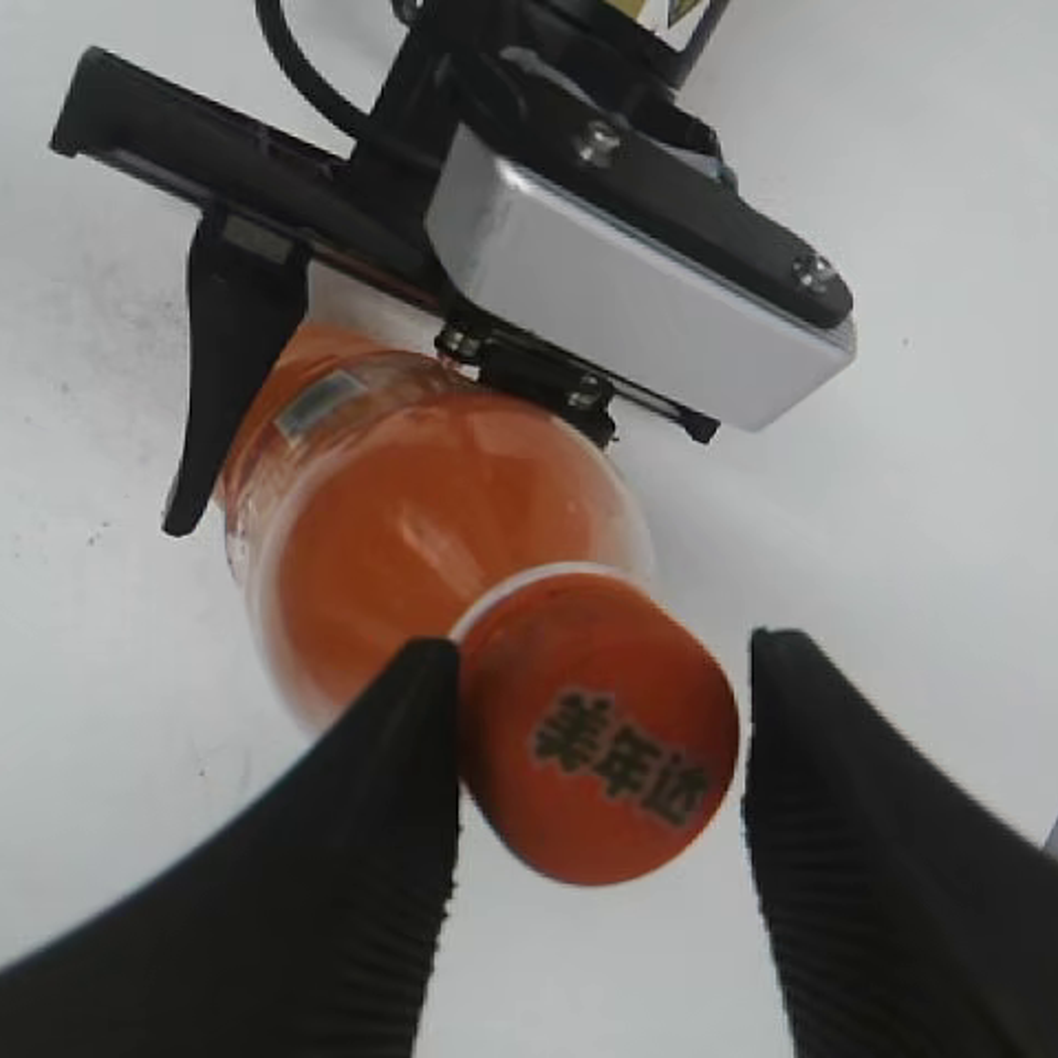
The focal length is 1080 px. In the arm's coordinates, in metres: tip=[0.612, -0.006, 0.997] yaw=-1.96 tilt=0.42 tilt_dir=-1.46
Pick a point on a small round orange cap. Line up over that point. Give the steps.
Small round orange cap: pixel (596, 750)
Going straight down, the gripper lands at: (609, 715)
Error right in the picture ≈ -0.008 m
Error up in the picture ≈ 0.003 m
Picture right, in the arm's axes = (cos(yaw), sin(yaw)) = (cos(-1.96), sin(-1.96)) = (-0.379, -0.925)
Picture up, in the arm's axes = (-sin(yaw), cos(yaw)) = (0.925, -0.379)
Move = error right · picture right + error up · picture up = -0.008 · (-0.379, -0.925) + 0.003 · (0.925, -0.379) = (0.006, 0.006) m
New position = tip + move = (0.612, -0.006) + (0.006, 0.006) = (0.618, 0.000) m
Distance to move = √(0.006² + 0.006²) = 0.008 m
Lined up to begin with (within 0.02 m)? 0.008 < 0.02, so yes
